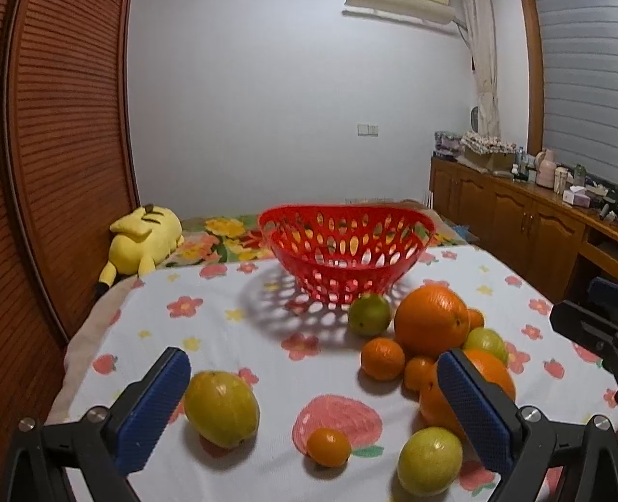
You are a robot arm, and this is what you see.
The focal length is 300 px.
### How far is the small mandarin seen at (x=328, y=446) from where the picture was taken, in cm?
18.3 cm

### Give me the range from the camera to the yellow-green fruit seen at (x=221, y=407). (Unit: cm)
18.9 cm

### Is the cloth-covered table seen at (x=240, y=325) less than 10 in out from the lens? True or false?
false

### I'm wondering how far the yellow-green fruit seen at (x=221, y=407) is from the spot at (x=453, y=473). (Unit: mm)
173 mm

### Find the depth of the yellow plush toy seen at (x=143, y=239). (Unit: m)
0.917 m

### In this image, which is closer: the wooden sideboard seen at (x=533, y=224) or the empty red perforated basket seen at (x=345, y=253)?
the empty red perforated basket

